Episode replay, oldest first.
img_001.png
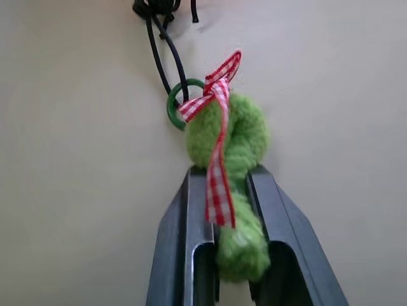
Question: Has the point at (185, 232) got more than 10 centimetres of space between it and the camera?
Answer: No.

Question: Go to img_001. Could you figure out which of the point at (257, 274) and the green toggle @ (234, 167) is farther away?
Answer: green toggle @ (234, 167)

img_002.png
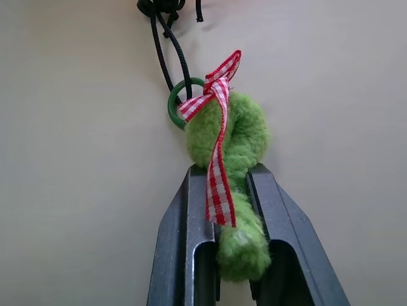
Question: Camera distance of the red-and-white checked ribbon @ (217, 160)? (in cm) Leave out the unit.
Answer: 8.0

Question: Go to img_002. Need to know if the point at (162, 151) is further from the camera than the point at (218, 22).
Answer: No.

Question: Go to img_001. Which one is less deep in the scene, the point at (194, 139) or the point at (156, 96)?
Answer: point at (194, 139)

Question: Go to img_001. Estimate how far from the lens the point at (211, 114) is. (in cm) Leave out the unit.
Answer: 8.5

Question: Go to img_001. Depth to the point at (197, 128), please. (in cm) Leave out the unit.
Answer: 8.6

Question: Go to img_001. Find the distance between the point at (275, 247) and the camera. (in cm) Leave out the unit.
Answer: 6.2

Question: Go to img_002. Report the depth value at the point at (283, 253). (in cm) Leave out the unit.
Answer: 6.1

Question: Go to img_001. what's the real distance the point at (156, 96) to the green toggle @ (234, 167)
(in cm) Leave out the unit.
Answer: 5.9

